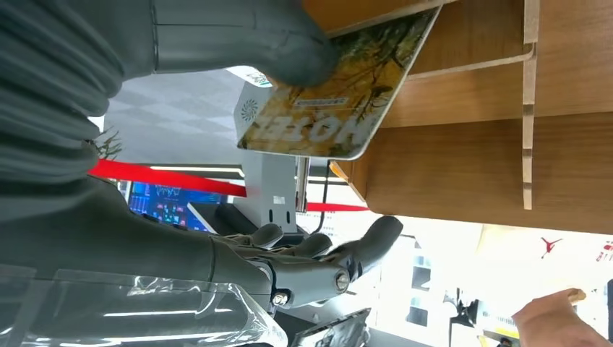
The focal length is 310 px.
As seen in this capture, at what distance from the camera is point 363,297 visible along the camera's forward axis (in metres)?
5.761

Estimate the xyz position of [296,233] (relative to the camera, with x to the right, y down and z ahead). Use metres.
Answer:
(-0.040, 0.226, 1.266)

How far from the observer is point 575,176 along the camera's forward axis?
17.6 cm

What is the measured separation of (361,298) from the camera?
18.763 feet

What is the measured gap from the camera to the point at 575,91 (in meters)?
0.167

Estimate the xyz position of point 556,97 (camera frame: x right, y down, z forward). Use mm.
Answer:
(142, -45, 175)

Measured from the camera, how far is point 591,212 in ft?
0.547

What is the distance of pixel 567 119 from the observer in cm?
18.5

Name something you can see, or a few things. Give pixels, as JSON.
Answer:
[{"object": "box wall", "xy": [463, 166]}, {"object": "yellow hotel key card", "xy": [340, 94]}]

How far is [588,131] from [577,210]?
0.047m

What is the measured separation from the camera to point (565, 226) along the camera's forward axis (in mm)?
171

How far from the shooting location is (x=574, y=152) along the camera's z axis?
17.9 centimetres
